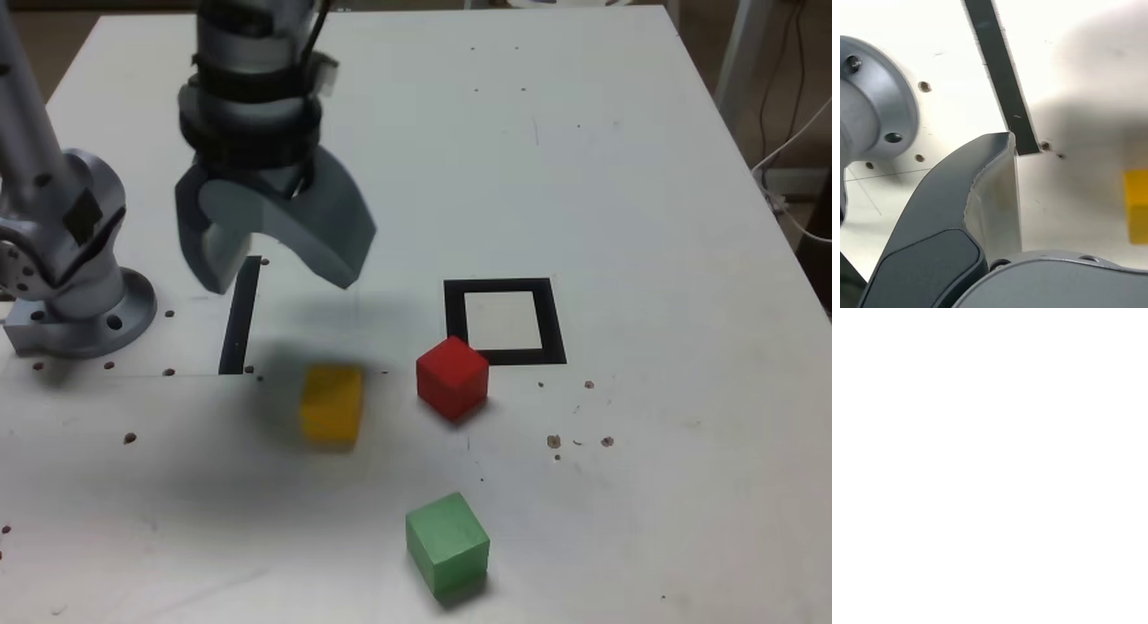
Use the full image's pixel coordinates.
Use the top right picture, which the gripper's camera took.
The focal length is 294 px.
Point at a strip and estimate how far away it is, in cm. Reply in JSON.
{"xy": [997, 65], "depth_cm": 20.3}
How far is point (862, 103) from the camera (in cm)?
21.0
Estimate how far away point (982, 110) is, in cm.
22.5
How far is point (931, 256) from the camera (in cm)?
7.0
